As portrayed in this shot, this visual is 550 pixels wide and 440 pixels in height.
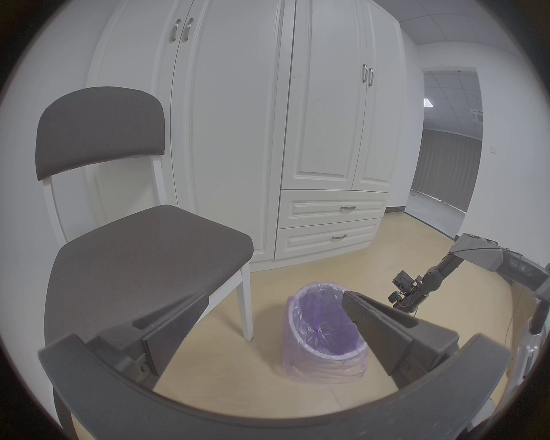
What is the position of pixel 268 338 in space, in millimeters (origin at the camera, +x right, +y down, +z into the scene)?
(-25, 430, 456)

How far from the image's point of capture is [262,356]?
15.38 inches

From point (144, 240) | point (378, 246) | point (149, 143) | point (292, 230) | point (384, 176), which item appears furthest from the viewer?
point (378, 246)

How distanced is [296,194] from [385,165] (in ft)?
2.005

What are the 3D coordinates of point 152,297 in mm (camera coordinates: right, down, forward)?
(-146, 92, 133)

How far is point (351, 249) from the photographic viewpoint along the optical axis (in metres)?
0.956

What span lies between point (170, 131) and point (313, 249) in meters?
0.846

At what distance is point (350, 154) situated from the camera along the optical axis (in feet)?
2.053

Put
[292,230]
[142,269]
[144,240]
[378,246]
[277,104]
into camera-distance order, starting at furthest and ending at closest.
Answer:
[378,246]
[292,230]
[277,104]
[144,240]
[142,269]

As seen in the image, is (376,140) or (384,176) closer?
(376,140)

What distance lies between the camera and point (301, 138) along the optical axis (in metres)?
0.526

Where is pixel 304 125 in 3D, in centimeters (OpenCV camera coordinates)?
(11.1, -36.5, 50.4)

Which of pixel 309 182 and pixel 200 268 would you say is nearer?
pixel 200 268

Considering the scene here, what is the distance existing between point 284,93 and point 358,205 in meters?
0.677

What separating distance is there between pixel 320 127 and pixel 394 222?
174.1 cm

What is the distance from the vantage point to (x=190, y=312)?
66 mm

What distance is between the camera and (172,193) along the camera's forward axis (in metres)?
0.464

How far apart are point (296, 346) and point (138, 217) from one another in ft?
1.637

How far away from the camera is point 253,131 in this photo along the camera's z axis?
1.521 ft

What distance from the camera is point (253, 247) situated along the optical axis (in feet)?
0.853

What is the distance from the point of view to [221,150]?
460 mm

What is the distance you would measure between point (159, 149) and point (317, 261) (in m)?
0.928
